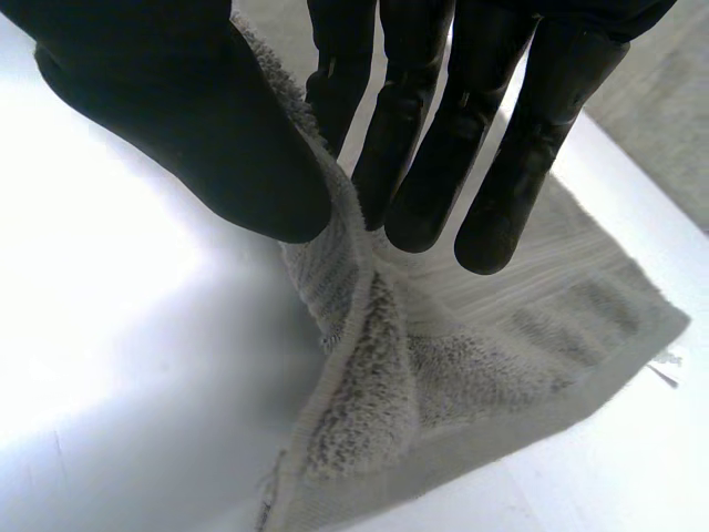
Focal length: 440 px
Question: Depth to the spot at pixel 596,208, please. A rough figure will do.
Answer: 48 cm

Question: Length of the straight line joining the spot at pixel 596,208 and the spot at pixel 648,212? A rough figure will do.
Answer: 11 cm

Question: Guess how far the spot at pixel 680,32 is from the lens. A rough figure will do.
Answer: 55 cm

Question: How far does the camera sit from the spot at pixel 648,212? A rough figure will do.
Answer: 53 cm

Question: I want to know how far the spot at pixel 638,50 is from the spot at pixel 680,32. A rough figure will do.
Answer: 5 cm

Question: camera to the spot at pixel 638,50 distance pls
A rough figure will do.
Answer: 59 cm

